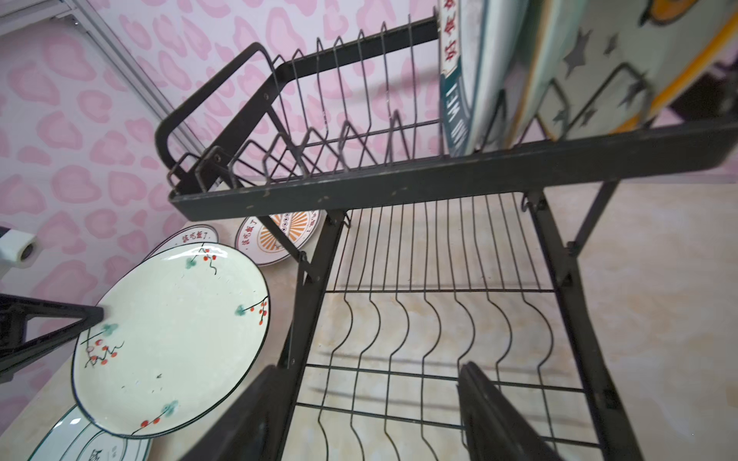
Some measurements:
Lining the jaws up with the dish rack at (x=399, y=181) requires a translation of 1.6 cm to the right and 5.4 cm up.
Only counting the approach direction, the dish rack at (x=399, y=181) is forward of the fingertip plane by 5.2 cm.
